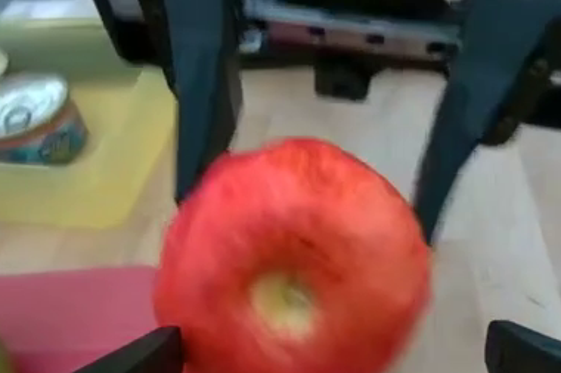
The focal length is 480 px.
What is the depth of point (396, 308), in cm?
10.5
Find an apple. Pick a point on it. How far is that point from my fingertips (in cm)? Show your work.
Where the fingertips would meet: at (333, 339), depth ~ 11.0 cm
Apple: at (293, 286), depth ~ 10.6 cm
Ahead = object depth - fingertip depth = 10.6 - 11.0 = -0.4 cm
Right of the fingertips ~ -0.9 cm
Down from the fingertips ~ -1.2 cm
Straight-line distance = sqrt(ahead**2 + right**2 + down**2) = sqrt((-0.4)**2 + (-0.9)**2 + (-1.2)**2) = 1.6 cm
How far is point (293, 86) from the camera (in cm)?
42.6
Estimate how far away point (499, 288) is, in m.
0.28
